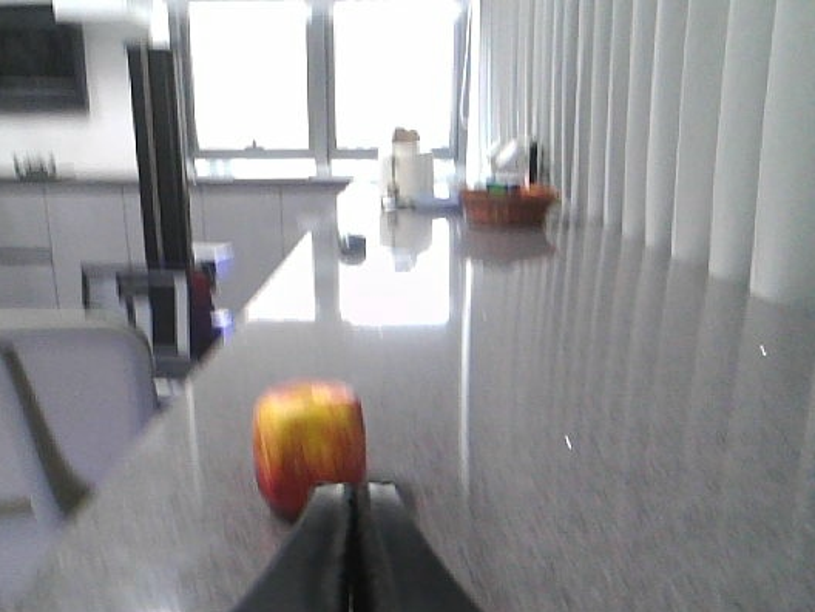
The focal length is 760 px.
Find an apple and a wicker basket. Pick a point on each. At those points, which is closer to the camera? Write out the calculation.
Apple: pixel (307, 428), depth ≈ 42.1 cm
Wicker basket: pixel (524, 207), depth ≈ 169.2 cm
Compare the depths: 42.1 < 169.2
Closer: apple
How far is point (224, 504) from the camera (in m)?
0.463
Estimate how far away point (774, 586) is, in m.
0.371
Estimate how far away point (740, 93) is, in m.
1.071
